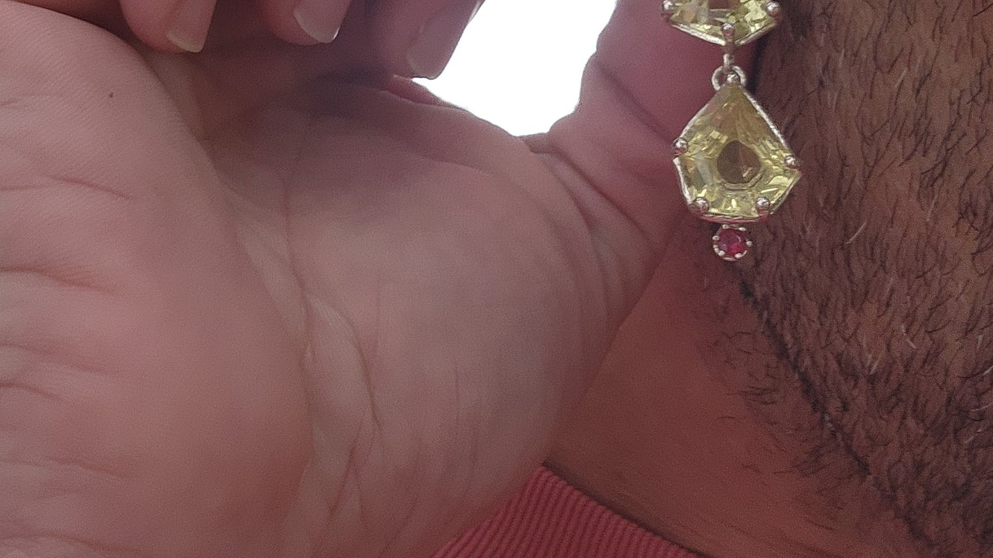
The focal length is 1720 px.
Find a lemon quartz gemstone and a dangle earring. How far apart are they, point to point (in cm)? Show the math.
Lemon quartz gemstone: at (734, 159), depth ≈ 22.7 cm
Dangle earring: at (734, 119), depth ≈ 22.7 cm
Gap across the image ≈ 0.5 cm
Depth gap = 22.7 − 22.7 = 0.0 cm
Straight-line distance = √(gap across the image² + depth gap²) = √(0.5² + 0.0²) = 0.5 cm
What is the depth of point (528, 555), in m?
0.282
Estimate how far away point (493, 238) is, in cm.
23.2
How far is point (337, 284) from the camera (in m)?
0.223
